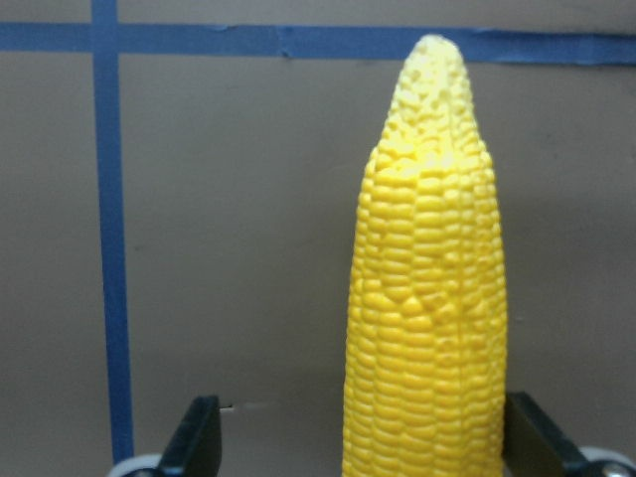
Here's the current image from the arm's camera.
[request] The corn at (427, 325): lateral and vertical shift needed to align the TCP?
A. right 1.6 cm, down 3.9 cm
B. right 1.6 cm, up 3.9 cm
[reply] B
